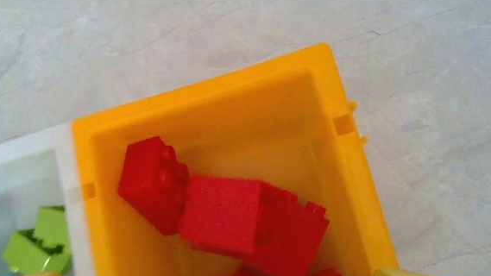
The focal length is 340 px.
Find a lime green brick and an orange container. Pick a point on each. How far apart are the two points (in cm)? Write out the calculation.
Lime green brick: pixel (23, 254), depth ≈ 21.0 cm
Orange container: pixel (273, 121), depth ≈ 19.8 cm
Gap in the image plane ≈ 17.4 cm
Depth gap = 21.0 - 19.8 = 1.2 cm
Total distance = sqrt(gap in the image plane^2 + depth gap^2) = sqrt(17.4^2 + 1.2^2) = 17.4 cm
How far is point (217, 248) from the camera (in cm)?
16.0
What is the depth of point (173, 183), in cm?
16.7
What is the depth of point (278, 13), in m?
0.22
